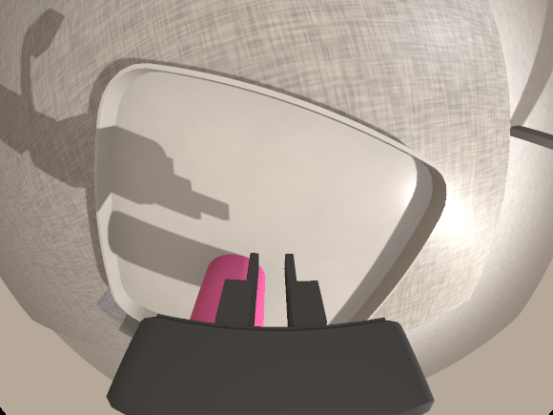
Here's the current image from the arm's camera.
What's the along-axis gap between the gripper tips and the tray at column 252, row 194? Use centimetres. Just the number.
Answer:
3.6
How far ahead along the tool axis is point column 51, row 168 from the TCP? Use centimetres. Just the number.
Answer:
3.8
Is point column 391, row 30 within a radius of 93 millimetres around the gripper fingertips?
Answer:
no
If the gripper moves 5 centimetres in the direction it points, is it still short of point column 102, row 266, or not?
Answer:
no
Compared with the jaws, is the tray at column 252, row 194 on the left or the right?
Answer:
left
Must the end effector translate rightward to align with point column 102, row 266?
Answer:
no
